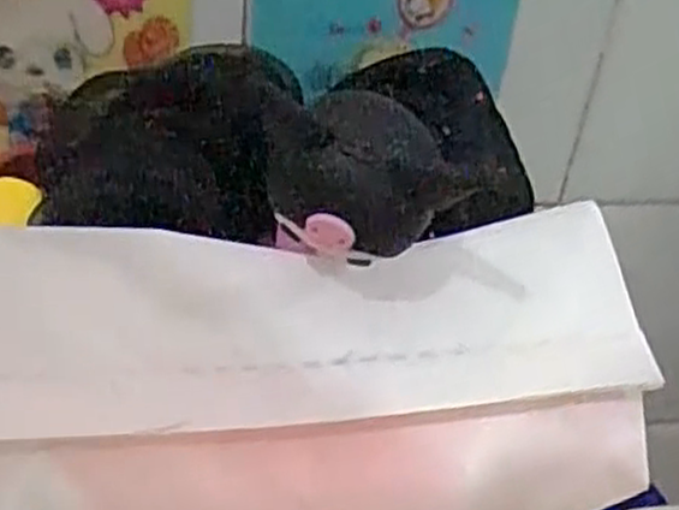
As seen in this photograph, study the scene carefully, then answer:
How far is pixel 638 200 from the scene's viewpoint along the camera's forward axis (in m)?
0.33

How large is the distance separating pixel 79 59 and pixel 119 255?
127 mm

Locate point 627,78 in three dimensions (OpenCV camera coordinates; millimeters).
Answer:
(89, -55, 303)

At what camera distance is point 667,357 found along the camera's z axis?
0.38 m

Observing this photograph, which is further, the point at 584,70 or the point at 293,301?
the point at 584,70

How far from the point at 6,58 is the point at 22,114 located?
0.054ft

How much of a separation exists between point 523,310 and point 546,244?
0.01m

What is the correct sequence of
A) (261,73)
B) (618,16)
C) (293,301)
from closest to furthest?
(293,301) < (261,73) < (618,16)

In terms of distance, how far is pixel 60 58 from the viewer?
25.4cm

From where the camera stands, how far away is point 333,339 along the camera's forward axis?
0.468 ft

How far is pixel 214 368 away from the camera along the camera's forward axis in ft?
0.46

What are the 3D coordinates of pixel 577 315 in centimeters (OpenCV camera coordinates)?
(3.6, 0.9, 14.8)

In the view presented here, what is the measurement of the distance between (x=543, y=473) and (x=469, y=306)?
1.15 inches

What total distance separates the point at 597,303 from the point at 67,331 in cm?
8.0

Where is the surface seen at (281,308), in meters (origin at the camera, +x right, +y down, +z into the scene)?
(-0.009, 0.008, 0.143)

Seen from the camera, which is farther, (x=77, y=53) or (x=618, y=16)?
(x=618, y=16)

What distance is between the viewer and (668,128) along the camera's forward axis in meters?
0.32

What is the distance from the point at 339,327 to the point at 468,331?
0.064 feet

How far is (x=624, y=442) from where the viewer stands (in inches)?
5.92

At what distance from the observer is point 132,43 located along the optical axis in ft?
0.85

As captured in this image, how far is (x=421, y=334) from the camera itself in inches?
5.68

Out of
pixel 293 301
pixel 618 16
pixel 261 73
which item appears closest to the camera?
pixel 293 301
